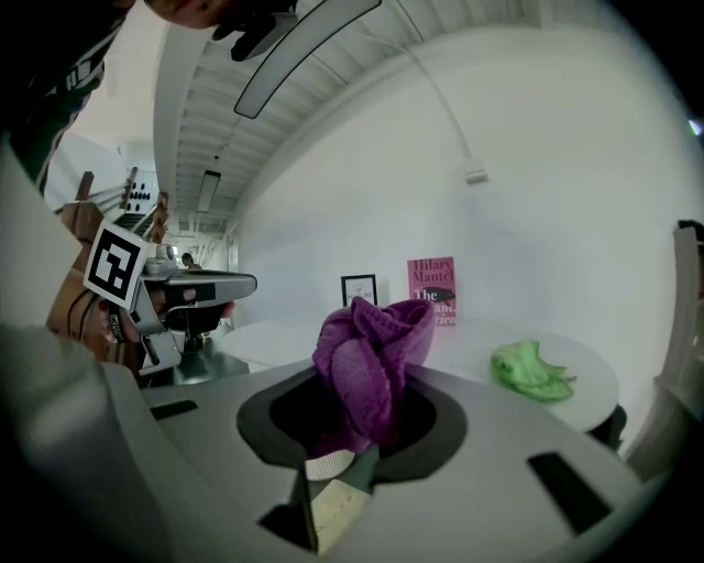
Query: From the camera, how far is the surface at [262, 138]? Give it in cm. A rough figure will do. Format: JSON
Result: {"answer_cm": 141}
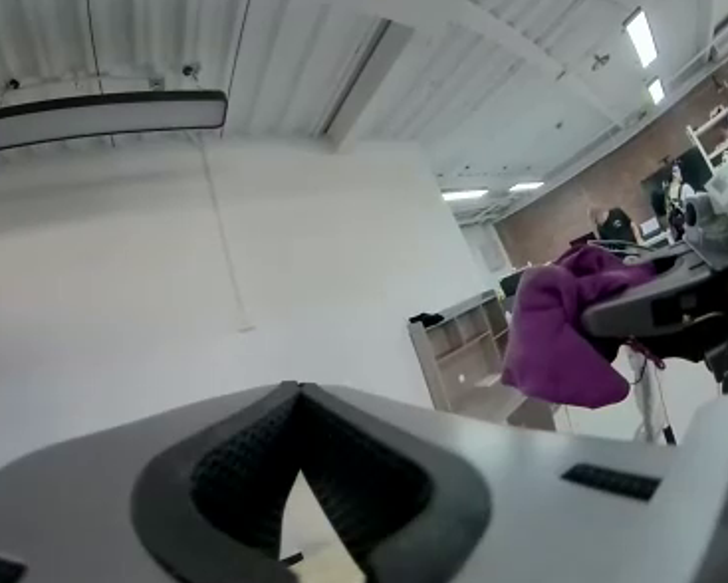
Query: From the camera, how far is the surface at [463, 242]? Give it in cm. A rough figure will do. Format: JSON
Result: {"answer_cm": 261}
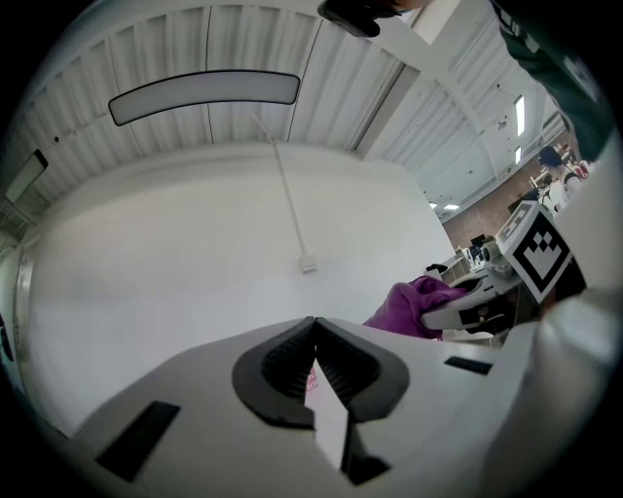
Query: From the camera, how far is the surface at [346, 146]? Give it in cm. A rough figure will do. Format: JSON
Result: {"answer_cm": 151}
